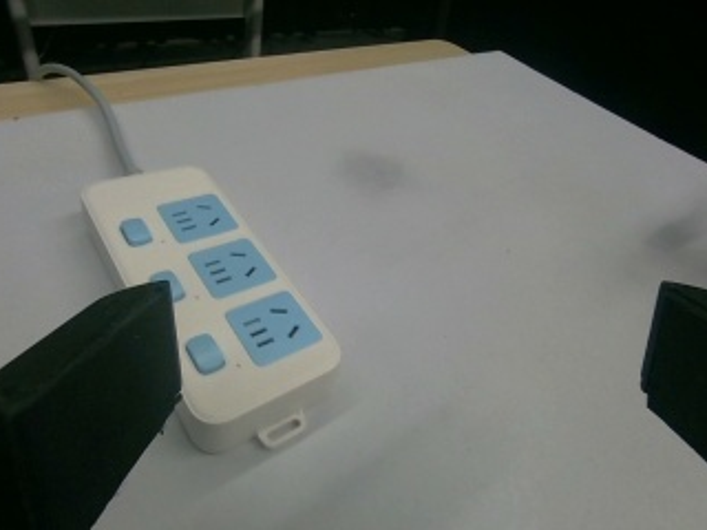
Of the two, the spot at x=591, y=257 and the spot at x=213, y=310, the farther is the spot at x=591, y=257.
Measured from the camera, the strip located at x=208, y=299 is twenty-two centimetres away.
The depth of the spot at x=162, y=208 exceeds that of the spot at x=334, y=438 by four centimetres.
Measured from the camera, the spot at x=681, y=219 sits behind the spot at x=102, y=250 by eighteen centimetres.
